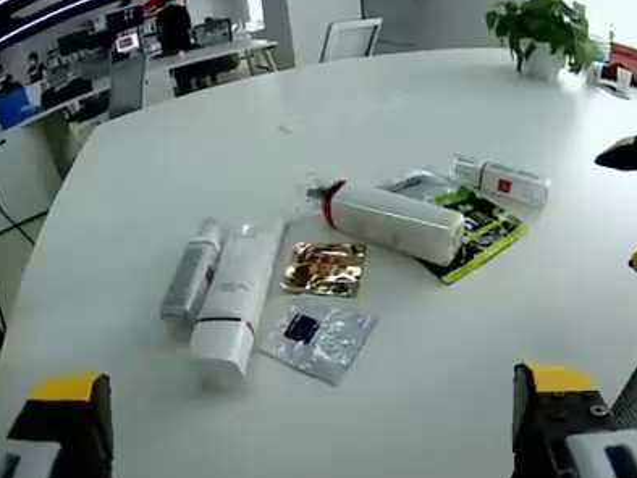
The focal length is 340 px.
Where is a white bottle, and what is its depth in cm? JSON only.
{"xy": [419, 228], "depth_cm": 27.3}
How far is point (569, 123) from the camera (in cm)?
52.9
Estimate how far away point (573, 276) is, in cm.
23.5
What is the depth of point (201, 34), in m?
3.326
